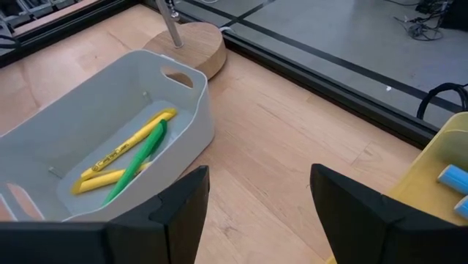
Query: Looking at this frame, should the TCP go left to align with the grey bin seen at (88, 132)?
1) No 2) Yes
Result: 2)
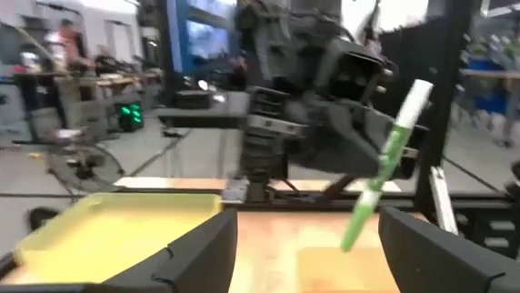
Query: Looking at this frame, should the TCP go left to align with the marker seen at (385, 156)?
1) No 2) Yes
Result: 1)
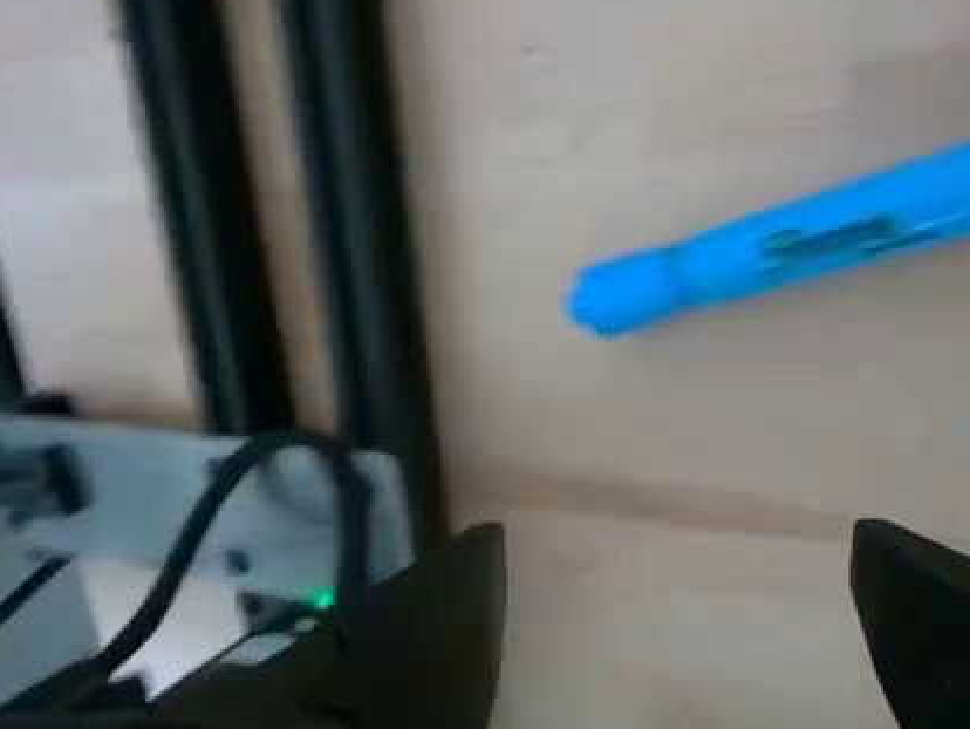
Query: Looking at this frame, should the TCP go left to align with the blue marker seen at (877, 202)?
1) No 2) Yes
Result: 1)
